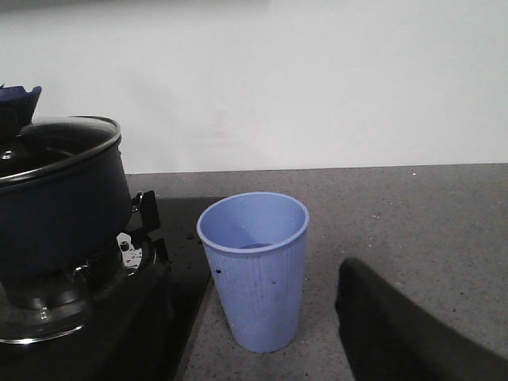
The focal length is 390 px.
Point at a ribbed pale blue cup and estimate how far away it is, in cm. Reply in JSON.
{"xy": [255, 271], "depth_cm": 25.8}
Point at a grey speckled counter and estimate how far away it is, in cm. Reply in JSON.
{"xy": [413, 215], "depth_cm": 46.5}
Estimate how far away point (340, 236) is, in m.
0.440
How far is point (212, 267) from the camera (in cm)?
28.1
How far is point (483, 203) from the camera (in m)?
0.473
